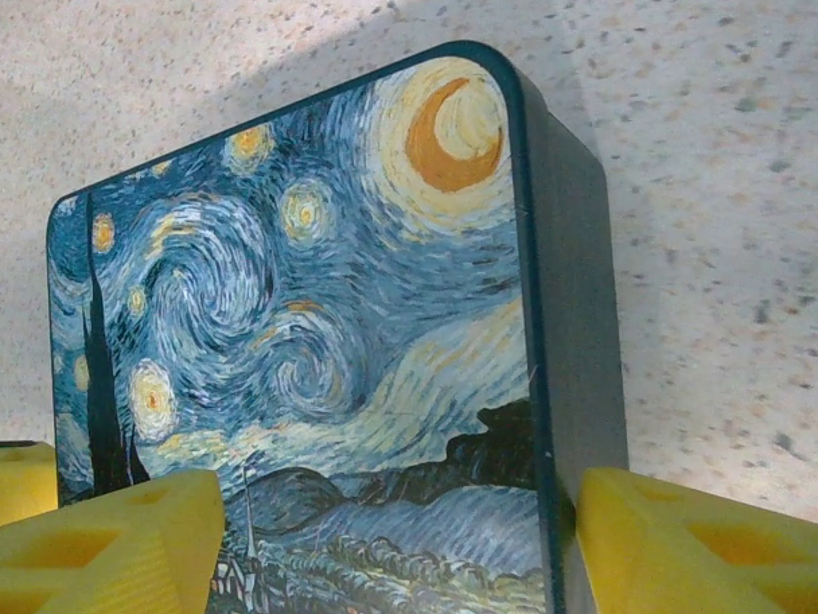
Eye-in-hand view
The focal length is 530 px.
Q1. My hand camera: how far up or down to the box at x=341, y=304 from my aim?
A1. 23 mm up.

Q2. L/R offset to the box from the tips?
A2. 11 mm left.

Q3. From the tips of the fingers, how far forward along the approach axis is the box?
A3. Roughly 29 mm.

